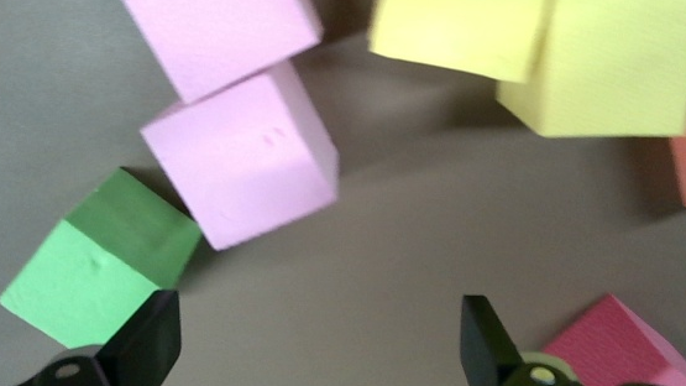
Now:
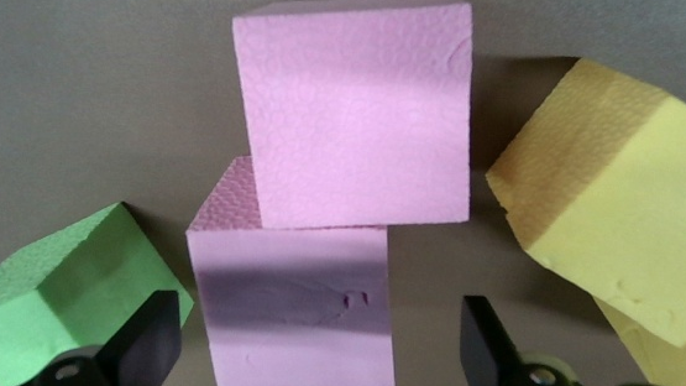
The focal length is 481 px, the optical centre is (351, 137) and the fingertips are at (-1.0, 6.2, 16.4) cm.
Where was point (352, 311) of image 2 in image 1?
[276, 146]
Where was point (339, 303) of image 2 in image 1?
[263, 144]
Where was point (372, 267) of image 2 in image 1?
[272, 105]
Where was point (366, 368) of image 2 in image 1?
[306, 189]
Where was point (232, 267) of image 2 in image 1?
[181, 145]
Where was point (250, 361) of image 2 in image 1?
[225, 216]
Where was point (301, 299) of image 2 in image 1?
[236, 152]
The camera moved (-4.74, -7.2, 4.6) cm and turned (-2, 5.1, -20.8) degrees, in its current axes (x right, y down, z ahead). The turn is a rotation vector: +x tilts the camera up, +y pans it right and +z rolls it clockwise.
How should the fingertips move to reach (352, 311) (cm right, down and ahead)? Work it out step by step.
Match in image 1: (276, 146)
Lens distortion: small
Without the rotation = (276, 146) rotated by (2, -5.1, 20.8) degrees = (237, 94)
Disparity in y = 94 - 311 = -217 px
Pixels from centre = 94 - 137 = -43 px
Depth = (focal length × move down - pixels from centre × move ahead) / disparity = (481 × (-7.2) - (-43) × 4.6) / (-217) = (-3463.2 - (-197.8)) / (-217) = -3265.4 / (-217) = 15.0 cm
Right of the camera = (x - centre x) × depth / focal length = (352 - 351) × 15.0 / 481 = 0.0 cm
Down from the camera = (y - centre y) × depth / focal length = (311 - 137) × 15.0 / 481 = 5.4 cm
From the fingertips = (right, down, depth) - fingertips = (0.0, 5.4, 15.0) - (-1.0, 6.2, 16.4) = (1.0, -0.8, -1.4) cm
If I closed now, would that point be between the fingertips? yes
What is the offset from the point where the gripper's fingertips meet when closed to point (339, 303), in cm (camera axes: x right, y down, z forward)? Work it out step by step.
Match in image 1: (263, 144)
Lens distortion: small
Without the rotation = (263, 144) rotated by (2, -5.1, 20.8) degrees = (225, 87)
Disparity in y = 87 - 303 = -216 px
Pixels from centre = 87 - 137 = -50 px
Depth = (focal length × move down - pixels from centre × move ahead) / disparity = (481 × (-7.2) - (-50) × 4.6) / (-216) = (-3463.2 - (-230)) / (-216) = -3233.2 / (-216) = 15.0 cm
Right of the camera = (x - centre x) × depth / focal length = (339 - 351) × 15.0 / 481 = -0.4 cm
Down from the camera = (y - centre y) × depth / focal length = (303 - 137) × 15.0 / 481 = 5.2 cm
From the fingertips = (right, down, depth) - fingertips = (-0.4, 5.2, 15.0) - (-1.0, 6.2, 16.4) = (0.6, -1.0, -1.4) cm
If I closed now, would that point be between the fingertips? maybe
